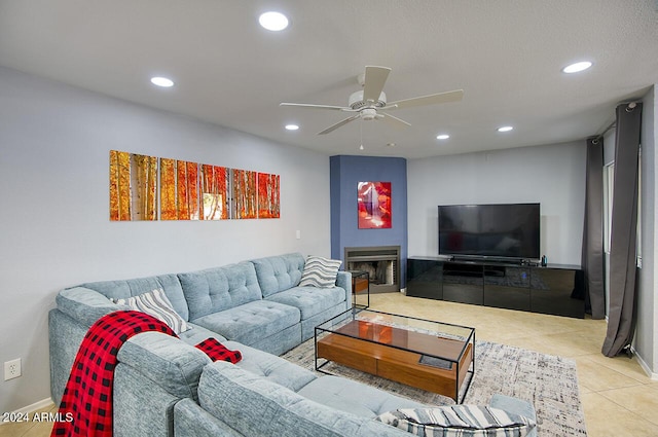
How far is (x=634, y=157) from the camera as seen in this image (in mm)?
2895

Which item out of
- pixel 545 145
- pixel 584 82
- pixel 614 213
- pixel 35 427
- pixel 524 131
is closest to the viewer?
pixel 35 427

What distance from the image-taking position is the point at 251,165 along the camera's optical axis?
13.4ft

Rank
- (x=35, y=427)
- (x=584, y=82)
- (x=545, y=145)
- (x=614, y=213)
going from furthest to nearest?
(x=545, y=145) > (x=614, y=213) > (x=584, y=82) > (x=35, y=427)

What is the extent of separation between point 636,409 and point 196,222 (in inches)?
158

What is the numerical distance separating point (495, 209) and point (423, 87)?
3154mm

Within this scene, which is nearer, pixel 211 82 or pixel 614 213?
pixel 211 82

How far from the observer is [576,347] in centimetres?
333

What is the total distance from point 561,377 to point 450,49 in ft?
9.17

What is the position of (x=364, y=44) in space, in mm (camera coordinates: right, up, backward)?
(215, 1053, -1922)

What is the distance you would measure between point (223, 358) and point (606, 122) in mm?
4634

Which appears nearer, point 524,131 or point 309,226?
point 524,131

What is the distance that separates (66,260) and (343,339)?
2.33 m

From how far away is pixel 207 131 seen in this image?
354 cm

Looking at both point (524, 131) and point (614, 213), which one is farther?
point (524, 131)

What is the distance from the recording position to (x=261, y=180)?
4.20 meters

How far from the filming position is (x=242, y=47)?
1941 mm

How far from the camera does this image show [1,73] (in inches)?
85.3

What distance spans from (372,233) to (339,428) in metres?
4.89

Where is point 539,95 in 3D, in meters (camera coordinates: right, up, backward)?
(1.84, 1.08, -2.77)

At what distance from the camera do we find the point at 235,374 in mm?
1153

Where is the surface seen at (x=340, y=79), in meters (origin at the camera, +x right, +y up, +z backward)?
(0.09, 1.05, -2.40)

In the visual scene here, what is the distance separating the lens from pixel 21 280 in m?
2.24
